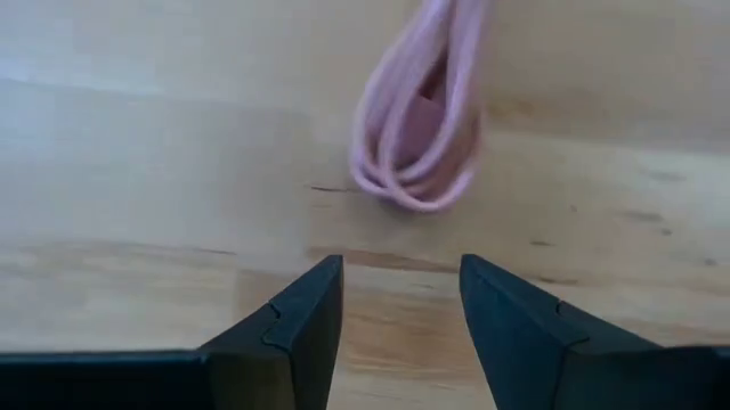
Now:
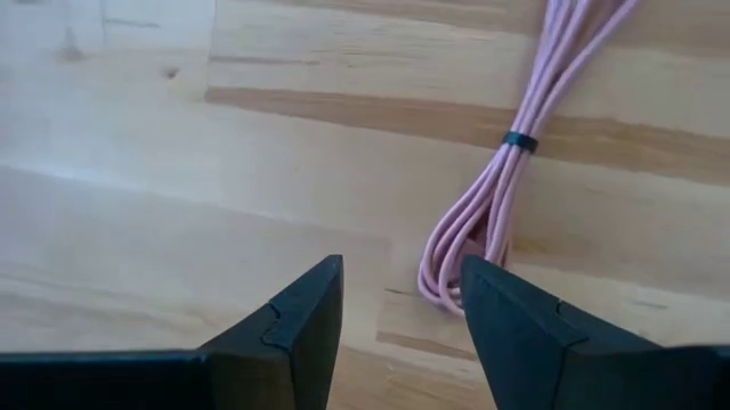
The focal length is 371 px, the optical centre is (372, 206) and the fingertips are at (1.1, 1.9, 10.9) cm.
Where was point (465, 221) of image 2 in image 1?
[409, 76]
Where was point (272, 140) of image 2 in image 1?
out of view
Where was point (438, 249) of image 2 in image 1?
[376, 115]
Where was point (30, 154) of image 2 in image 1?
out of view
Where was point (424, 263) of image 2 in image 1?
[358, 141]
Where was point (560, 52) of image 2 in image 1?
out of view
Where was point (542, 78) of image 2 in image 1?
out of view
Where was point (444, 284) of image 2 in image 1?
[389, 167]
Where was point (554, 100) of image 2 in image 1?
out of view
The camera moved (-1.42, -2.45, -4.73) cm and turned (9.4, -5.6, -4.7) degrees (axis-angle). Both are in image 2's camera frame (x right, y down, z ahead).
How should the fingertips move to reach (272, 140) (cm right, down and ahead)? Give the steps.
Match in image 1: out of view, so can't triangulate
Depth by eye ≈ 16.0 cm
Right of the camera = (x - centre x) × depth / focal length = (272 - 372) × 16.0 / 371 = -4.3 cm
Down from the camera = (y - centre y) × depth / focal length = (140 - 206) × 16.0 / 371 = -2.8 cm
From the fingertips = (right, down, depth) - fingertips = (-4.3, -2.8, 16.0) - (1.1, 1.9, 10.9) = (-5.4, -4.7, 5.1) cm
Would closing now pinch that exact spot? no
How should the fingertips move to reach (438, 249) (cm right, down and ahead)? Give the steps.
Match in image 1: (376, 115)
Lens distortion: small
Without the rotation = (376, 115) rotated by (-9.4, 5.6, 4.7) degrees = (417, 179)
Parallax in y = 179 - 249 = -70 px
Pixels from centre = 179 - 206 = -27 px
Depth = (focal length × move down - pixels from centre × move ahead) / parallax = (371 × (-2.45) - (-27) × (-4.73)) / (-70) = (-908.95 - 127.71) / (-70) = -1036.66 / (-70) = 14.8 cm
Right of the camera = (x - centre x) × depth / focal length = (438 - 372) × 14.8 / 371 = 2.6 cm
Down from the camera = (y - centre y) × depth / focal length = (249 - 206) × 14.8 / 371 = 1.7 cm
From the fingertips = (right, down, depth) - fingertips = (2.6, 1.7, 14.8) - (1.1, 1.9, 10.9) = (1.5, -0.2, 3.9) cm
Would closing now pinch that exact spot? no
